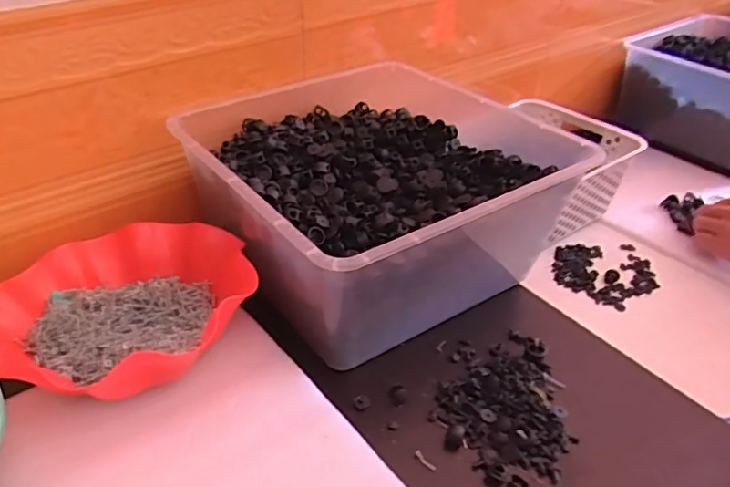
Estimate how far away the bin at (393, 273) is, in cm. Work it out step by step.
Edges: (272, 301), (593, 142)
True size: about 36.1 cm
Size in pixels = sqrt((593 - 272)^2 + (301 - 142)^2) = 358 px
Focal length: about 560 px
Distance = focal length * true size / size in pixels = 560 * 36.1 / 358 = 56.5 cm
